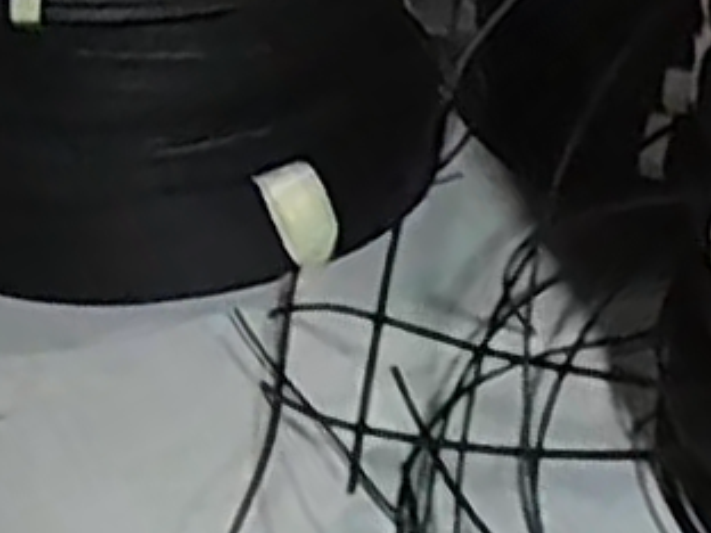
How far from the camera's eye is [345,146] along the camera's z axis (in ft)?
2.320

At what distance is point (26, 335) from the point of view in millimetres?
677

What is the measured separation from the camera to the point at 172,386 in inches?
25.69

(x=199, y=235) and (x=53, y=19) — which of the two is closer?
(x=53, y=19)

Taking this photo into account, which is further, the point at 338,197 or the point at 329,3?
the point at 338,197

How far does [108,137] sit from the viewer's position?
2.102ft

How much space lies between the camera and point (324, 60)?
65.5 centimetres

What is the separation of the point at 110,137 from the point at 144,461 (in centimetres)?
14.4

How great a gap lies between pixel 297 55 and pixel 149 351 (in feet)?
0.503

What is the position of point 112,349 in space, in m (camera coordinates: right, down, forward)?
(-0.113, 0.039, 0.676)

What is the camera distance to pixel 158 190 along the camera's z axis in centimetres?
66.8

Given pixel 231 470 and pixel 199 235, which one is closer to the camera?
pixel 231 470

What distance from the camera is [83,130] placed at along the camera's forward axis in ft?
2.094

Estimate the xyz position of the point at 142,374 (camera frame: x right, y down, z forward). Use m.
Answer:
(-0.096, 0.049, 0.658)

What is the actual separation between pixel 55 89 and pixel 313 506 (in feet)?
0.689

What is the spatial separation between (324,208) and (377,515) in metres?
0.165

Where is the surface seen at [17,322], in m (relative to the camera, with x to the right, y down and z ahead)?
(-0.160, 0.027, 0.685)

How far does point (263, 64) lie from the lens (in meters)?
0.640

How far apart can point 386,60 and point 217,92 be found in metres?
0.094

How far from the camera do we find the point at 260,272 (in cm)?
71.3

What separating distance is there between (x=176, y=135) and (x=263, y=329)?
0.107 metres
